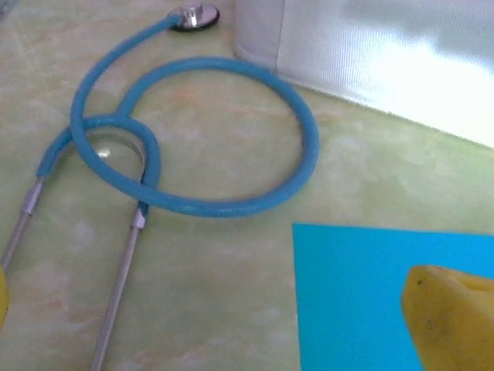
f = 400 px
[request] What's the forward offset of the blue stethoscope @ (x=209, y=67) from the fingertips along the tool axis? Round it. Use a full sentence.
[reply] The approach-axis offset between the TCP and the blue stethoscope @ (x=209, y=67) is 8 in.
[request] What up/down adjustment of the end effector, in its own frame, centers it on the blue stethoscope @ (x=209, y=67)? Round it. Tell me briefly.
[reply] Go 1 in down.
